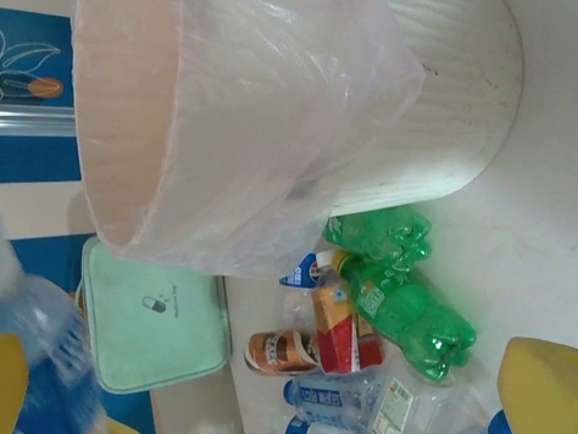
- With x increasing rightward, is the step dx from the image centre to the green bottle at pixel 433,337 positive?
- yes
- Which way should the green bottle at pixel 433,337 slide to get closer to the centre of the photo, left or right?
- left
